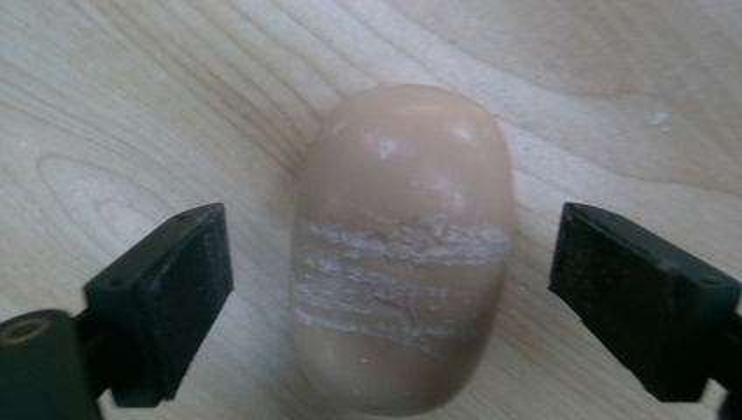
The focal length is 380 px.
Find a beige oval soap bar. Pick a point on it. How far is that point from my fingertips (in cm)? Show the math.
Where the fingertips would meet: pixel (400, 231), depth: about 11.2 cm
Beige oval soap bar: pixel (403, 223), depth: about 7.5 cm
Ahead = object depth - fingertip depth = 7.5 - 11.2 = -3.7 cm
Right of the fingertips: about -0.2 cm
Down from the fingertips: about -0.4 cm
Total distance = sqrt(ahead^2 + right^2 + down^2) = sqrt((-3.7)^2 + (-0.2)^2 + (-0.4)^2) = 3.7 cm
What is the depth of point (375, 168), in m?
0.075
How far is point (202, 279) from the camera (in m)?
0.080
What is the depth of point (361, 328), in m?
0.082
